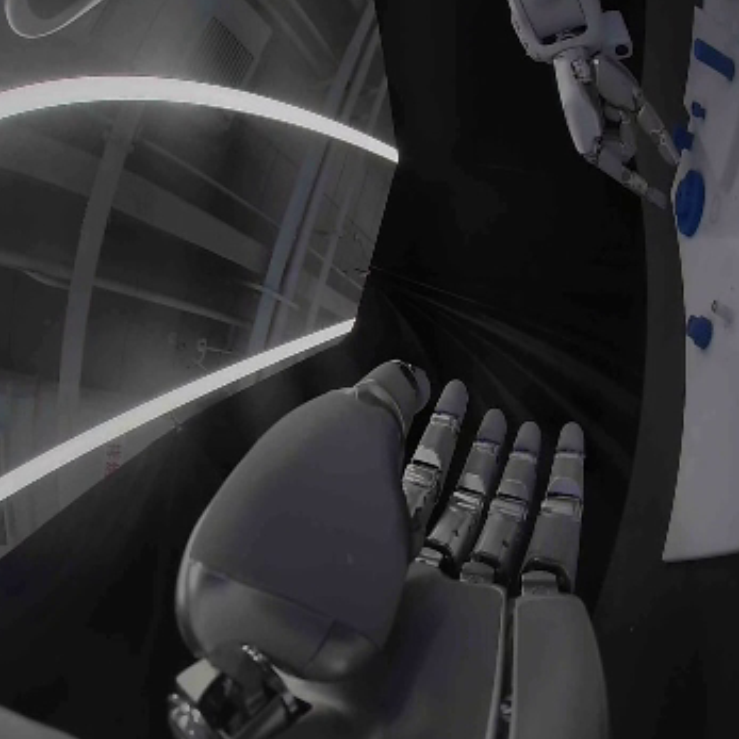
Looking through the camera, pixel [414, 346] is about 43.8 inches away.
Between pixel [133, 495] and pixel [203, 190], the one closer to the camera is pixel [133, 495].
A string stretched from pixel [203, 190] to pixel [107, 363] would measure 48.4 inches.
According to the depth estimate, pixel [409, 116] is 46.2 inches from the camera.
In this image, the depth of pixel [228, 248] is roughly 80.1 inches.
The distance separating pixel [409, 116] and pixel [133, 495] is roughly 61.2 inches.
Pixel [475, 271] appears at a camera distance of 46.7 inches.
